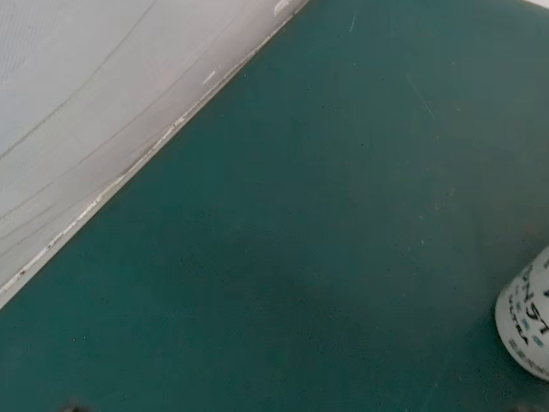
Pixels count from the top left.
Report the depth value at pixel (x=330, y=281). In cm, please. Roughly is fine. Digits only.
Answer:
27
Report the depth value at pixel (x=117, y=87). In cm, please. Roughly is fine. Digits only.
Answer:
32
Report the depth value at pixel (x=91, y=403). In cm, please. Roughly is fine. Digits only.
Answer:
24
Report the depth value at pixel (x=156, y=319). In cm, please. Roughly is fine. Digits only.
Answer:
26
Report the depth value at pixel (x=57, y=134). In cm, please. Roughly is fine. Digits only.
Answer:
29
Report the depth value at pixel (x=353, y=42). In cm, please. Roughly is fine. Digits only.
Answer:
39
